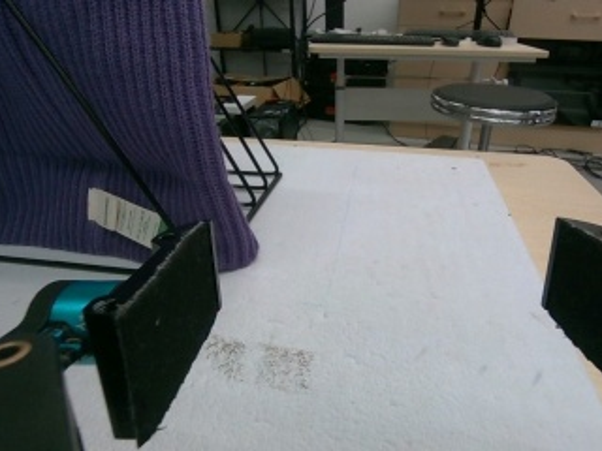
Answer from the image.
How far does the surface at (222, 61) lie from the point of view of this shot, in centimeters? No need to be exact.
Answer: 329cm.
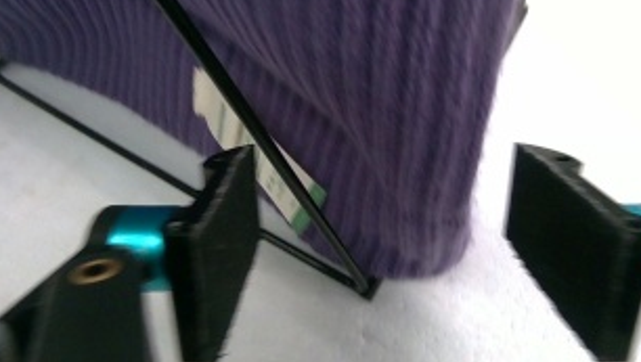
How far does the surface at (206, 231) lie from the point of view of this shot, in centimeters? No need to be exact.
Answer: 7cm.
